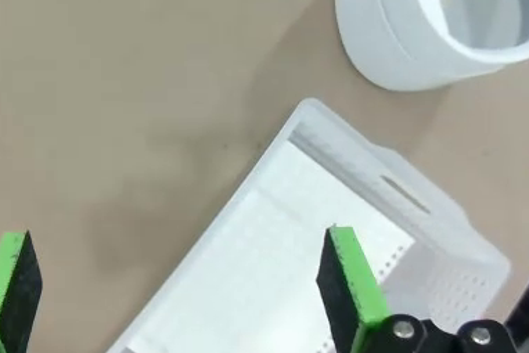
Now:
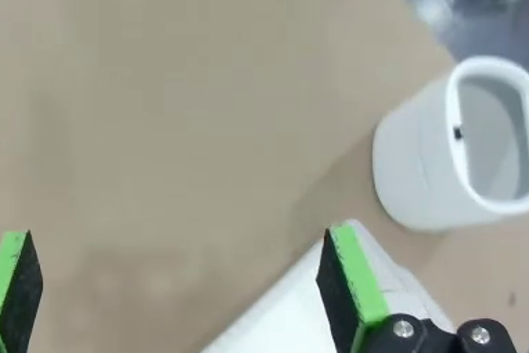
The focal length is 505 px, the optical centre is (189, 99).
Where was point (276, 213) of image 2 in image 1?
[228, 103]
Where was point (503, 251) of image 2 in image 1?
[520, 104]
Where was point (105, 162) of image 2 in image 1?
[23, 86]
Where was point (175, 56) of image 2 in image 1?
out of view
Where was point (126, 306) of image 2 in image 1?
[78, 242]
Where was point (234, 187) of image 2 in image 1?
[173, 81]
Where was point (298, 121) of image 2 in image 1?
out of view
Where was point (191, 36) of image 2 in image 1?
out of view
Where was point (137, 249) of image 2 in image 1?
[76, 176]
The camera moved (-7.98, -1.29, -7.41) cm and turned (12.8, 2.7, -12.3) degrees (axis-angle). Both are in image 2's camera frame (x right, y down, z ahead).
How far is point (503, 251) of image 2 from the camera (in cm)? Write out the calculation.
Match in image 1: (520, 104)
Lens distortion: too large to triangulate
Estimated depth ≈ 47.4 cm
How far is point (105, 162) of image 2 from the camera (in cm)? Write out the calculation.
Match in image 1: (23, 86)
Lens distortion: too large to triangulate
Estimated depth ≈ 45.6 cm
